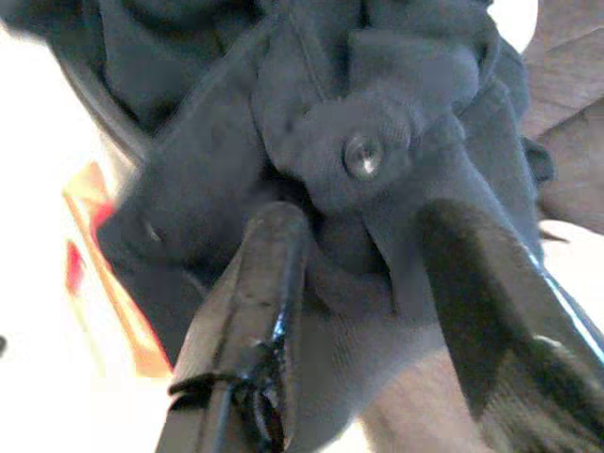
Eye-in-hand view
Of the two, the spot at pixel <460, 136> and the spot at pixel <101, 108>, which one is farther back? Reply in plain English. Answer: That's the spot at pixel <101, 108>.
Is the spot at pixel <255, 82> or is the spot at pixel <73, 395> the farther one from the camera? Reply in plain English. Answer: The spot at pixel <73, 395> is further away.
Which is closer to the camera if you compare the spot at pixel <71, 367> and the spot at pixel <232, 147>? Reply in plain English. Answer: It's the spot at pixel <232, 147>.
